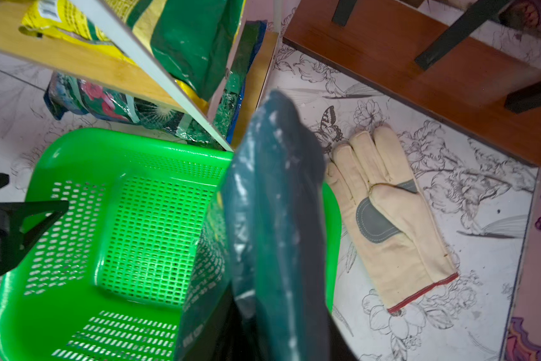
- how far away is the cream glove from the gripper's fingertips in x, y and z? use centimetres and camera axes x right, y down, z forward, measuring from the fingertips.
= (18.3, 2.2, 24.2)
